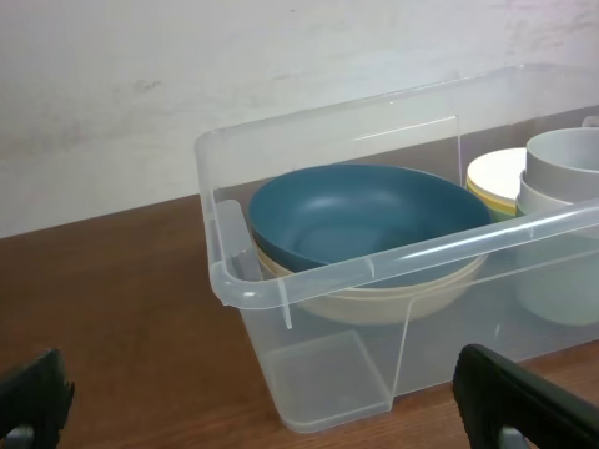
end effector lateral offset to the blue bowl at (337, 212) = Right: 0.07 metres
gripper advance needed to reach the container at (341, 366) = 0.10 metres
fingertip-to-container at (341, 366) lateral offset = Right: 0.04 metres
range to the blue bowl = 0.43 metres
